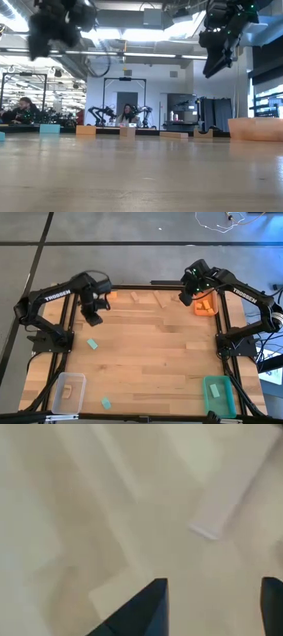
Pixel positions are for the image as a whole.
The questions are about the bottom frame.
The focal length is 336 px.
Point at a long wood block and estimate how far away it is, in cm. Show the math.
Position in the image: (233, 495)
Opposite edges: (221, 469), (250, 487)
Apparent span = sqrt((250 - 221)**2 + (487 - 469)**2) = 34 px
Physical span ~ 3.3 cm
Depth = focal length * physical span / apparent span = 336 * 3.3 / 34 = 32.6 cm
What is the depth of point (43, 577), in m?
0.321
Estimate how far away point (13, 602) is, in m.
0.319
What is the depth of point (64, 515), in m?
0.332
